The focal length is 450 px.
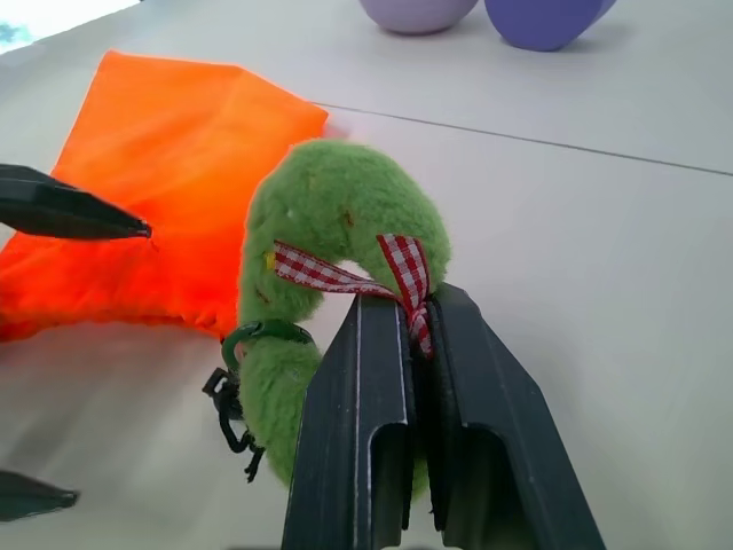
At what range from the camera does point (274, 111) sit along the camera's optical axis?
0.916ft

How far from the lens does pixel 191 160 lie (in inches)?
9.53

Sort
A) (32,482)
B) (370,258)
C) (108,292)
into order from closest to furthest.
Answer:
1. (370,258)
2. (32,482)
3. (108,292)

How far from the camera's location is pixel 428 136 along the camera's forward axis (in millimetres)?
273

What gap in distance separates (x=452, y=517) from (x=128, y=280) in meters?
0.17

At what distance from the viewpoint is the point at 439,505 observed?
65mm

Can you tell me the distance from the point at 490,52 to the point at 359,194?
30.3 centimetres

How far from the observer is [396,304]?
0.267 feet

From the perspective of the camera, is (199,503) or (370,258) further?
(199,503)

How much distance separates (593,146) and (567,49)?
11.9 centimetres

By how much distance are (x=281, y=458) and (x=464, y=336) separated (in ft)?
0.15

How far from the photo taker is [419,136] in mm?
274

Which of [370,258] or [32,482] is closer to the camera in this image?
[370,258]

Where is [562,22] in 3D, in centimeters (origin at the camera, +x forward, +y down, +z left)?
(33.1, -18.7, -15.0)

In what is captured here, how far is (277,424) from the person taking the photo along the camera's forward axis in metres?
0.09

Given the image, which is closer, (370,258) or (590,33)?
(370,258)

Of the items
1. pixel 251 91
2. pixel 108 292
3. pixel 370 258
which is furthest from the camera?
pixel 251 91

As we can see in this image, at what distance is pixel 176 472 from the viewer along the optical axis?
15.3cm

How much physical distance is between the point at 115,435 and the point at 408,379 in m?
0.15

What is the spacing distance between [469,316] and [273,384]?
0.04 m

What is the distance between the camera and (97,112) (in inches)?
11.31

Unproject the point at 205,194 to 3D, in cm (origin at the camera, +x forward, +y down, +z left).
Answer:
(22.2, -3.9, 7.6)

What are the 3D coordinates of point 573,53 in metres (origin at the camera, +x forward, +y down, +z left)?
(0.317, -0.157, -0.151)
